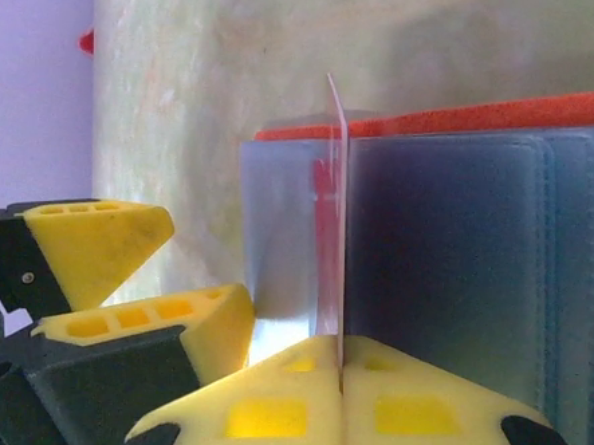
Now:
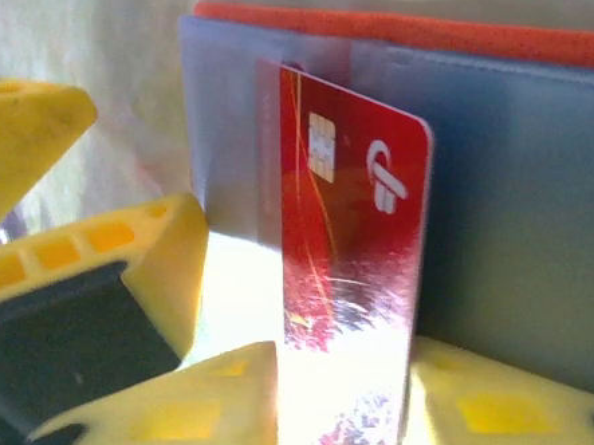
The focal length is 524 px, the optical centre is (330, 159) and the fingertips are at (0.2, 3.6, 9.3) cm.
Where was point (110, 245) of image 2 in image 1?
[173, 315]
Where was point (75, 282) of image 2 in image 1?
[145, 336]
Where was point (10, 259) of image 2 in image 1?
[98, 319]
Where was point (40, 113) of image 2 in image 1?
[130, 227]
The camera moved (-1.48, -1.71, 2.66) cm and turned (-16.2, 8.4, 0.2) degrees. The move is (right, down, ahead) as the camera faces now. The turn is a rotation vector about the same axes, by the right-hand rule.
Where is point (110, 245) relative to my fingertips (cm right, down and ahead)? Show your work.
In image 1: (173, 315)
Lens distortion: small
Without the rotation = (173, 315) rotated by (16.2, -8.4, -0.2) degrees = (94, 167)
Disparity in y = 167 − 245 = -78 px
Pixels from centre = 167 − 159 = 8 px
Depth = (focal length × move down − pixels from centre × move ahead) / disparity = (524 × (-1.71) − 8 × 2.66) / (-78) = (-896.04 − 21.28) / (-78) = -917.32 / (-78) = 11.8 cm
Right of the camera = (x − centre x) × depth / focal length = (110 − 330) × 11.8 / 524 = -5.0 cm
Down from the camera = (y − centre y) × depth / focal length = (245 − 159) × 11.8 / 524 = 1.9 cm
From the fingertips = (right, down, depth) − fingertips = (-5.0, 1.9, 11.8) − (0.2, 3.6, 9.3) = (-5.2, -1.7, 2.5) cm
Would closing now pinch that exact spot? no
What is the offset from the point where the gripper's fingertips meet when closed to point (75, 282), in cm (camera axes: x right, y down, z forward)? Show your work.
In image 1: (145, 336)
Lens distortion: small
Without the rotation = (145, 336) rotated by (16.2, -8.4, -0.2) degrees = (66, 188)
Disparity in y = 188 − 282 = -94 px
Pixels from centre = 188 − 159 = 29 px
Depth = (focal length × move down − pixels from centre × move ahead) / disparity = (524 × (-1.71) − 29 × 2.66) / (-94) = (-896.04 − 77.14) / (-94) = -973.18 / (-94) = 10.4 cm
Right of the camera = (x − centre x) × depth / focal length = (75 − 330) × 10.4 / 524 = -5.1 cm
Down from the camera = (y − centre y) × depth / focal length = (282 − 159) × 10.4 / 524 = 2.4 cm
From the fingertips = (right, down, depth) − fingertips = (-5.1, 2.4, 10.4) − (0.2, 3.6, 9.3) = (-5.3, -1.2, 1.1) cm
Would closing now pinch that exact spot? no
